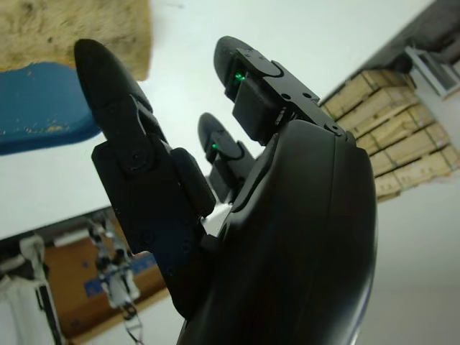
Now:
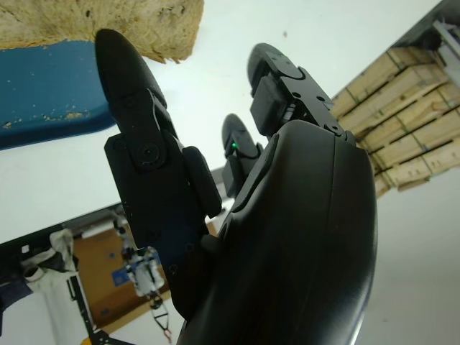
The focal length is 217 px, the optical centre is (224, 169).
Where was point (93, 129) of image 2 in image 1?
[73, 142]
